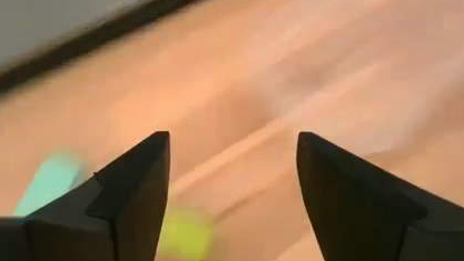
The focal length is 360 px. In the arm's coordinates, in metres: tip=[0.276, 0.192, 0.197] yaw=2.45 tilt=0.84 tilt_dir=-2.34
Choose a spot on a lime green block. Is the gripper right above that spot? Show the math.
Lime green block: pixel (188, 231)
Spot straight below the gripper: (190, 231)
Error right in the image ≈ -0.001 m
Error up in the image ≈ 0.000 m
Image right, in the arm's axes = (cos(yaw), sin(yaw)) = (cos(2.45), sin(2.45)) = (-0.770, 0.638)
Image up, in the arm's axes = (-sin(yaw), cos(yaw)) = (-0.638, -0.770)
Move = error right × image right + error up × image up = -0.001 × (-0.770, 0.638) + 0.000 × (-0.638, -0.770) = (0.001, -0.001) m
New position = tip + move = (0.276, 0.192) + (0.001, -0.001) = (0.277, 0.191) m
Distance to move = √(0.001² + (-0.001)²) = 0.001 m
Lined up (within 0.02 m)? 0.001 < 0.02, so yes
